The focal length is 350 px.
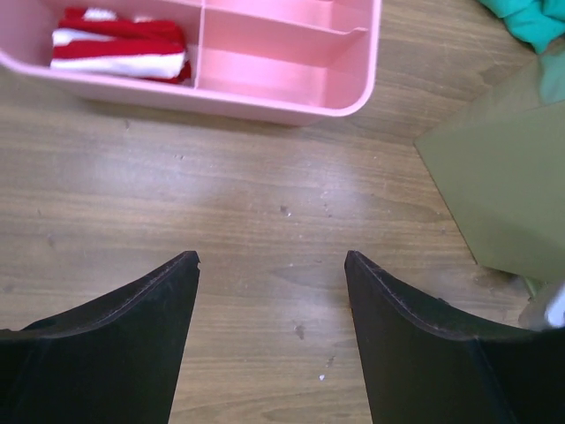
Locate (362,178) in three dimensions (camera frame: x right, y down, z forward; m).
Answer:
(0.074, -0.036, 0.330)

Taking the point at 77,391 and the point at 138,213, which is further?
the point at 138,213

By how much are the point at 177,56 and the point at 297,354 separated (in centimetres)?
26.9

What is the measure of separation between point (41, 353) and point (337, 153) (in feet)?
0.961

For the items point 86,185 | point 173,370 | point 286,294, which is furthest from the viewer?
point 286,294

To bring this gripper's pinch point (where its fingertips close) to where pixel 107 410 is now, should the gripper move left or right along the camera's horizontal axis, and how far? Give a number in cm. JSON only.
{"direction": "left", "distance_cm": 3.3}

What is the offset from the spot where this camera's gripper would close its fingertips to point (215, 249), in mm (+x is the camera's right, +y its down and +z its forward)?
(-54, 10, 154)

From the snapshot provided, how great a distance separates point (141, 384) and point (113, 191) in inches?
8.87

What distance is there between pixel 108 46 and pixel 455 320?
0.244 meters

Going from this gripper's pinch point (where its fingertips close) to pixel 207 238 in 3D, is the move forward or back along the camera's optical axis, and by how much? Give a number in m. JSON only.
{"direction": "forward", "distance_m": 0.152}

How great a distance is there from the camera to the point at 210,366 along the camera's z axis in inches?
12.13

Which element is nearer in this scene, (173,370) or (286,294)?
(173,370)

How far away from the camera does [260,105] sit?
0.223m

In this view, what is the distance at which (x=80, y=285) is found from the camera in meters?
0.281

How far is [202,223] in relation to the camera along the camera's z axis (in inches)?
11.79

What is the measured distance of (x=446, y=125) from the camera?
31.1 centimetres

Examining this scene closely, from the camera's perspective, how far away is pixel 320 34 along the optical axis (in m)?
0.253

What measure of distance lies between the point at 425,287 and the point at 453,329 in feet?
1.009

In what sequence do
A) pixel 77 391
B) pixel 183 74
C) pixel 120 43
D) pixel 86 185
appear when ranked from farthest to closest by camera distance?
pixel 86 185 → pixel 183 74 → pixel 120 43 → pixel 77 391

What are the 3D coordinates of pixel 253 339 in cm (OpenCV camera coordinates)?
(-2.8, 11.3, 31.5)

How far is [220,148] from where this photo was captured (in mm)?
299

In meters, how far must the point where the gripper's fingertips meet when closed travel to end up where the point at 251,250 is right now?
0.163

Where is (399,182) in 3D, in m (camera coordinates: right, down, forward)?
(0.112, -0.033, 0.338)

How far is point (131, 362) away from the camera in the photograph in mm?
87

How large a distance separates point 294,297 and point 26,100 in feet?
0.895

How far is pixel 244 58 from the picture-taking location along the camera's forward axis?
297 millimetres
